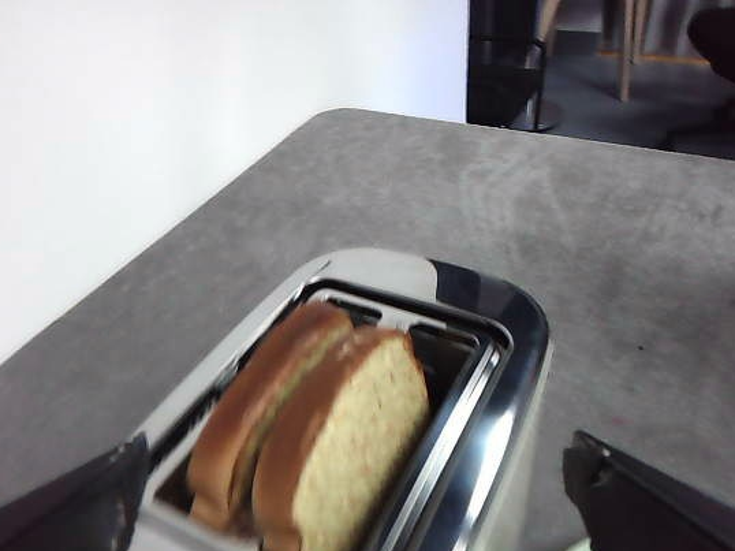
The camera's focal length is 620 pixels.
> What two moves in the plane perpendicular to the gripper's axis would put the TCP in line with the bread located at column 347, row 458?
0.2 inches left, then 2.2 inches down
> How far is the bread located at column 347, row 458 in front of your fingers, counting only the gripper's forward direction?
3.8 inches
